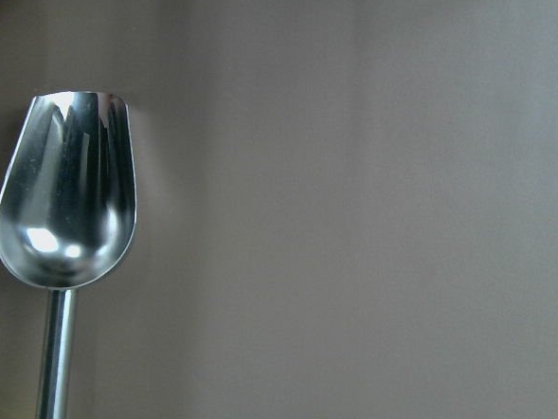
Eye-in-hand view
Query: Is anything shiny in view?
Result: Yes, a metal scoop.
Query: What's the distance from my viewpoint to the spot at pixel (77, 6)? Roughly is fine. Reply in plain English.
Result: That's 0.34 meters.
Query: How far from the camera would you say the spot at pixel (221, 195) is? Roughly is fine. Reply in plain English.
Result: Looks like 0.35 meters.
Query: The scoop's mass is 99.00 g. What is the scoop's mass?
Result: The scoop's mass is 99.00 g.
Query: If I'm looking through this camera, how far away is the scoop at (65, 207)? Roughly is fine. Reply in plain English.
Result: I'd say 0.32 meters.
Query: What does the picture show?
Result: A shiny metal scoop with a thin handle lies on a plain grey-brown surface.
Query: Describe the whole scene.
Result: A polished metal scoop lies at the left on a plain, dull grey-brown surface, with its open end toward the top and its handle running off the bottom edge. Bright reflections show in its bowl. The rest of the surface is empty, and the lighting is dim.
Query: Length of the straight line joining the scoop at (65, 207) and the spot at pixel (77, 6)? Roughly is fine. Reply in plain English.
Result: I get 0.16 meters.
